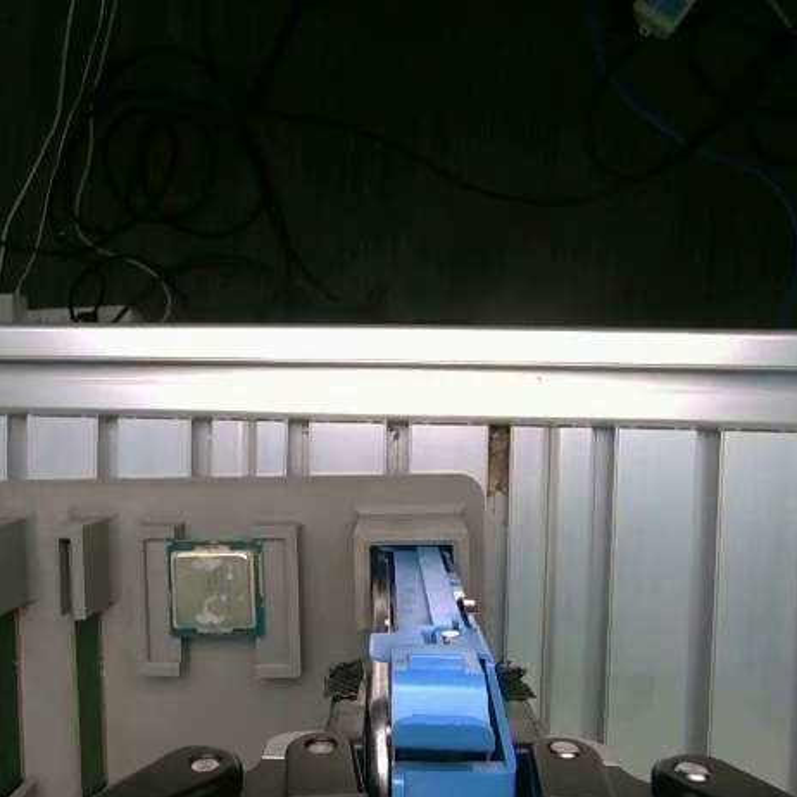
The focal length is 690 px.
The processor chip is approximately three centimetres in width.
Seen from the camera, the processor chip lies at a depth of twenty-six centimetres.
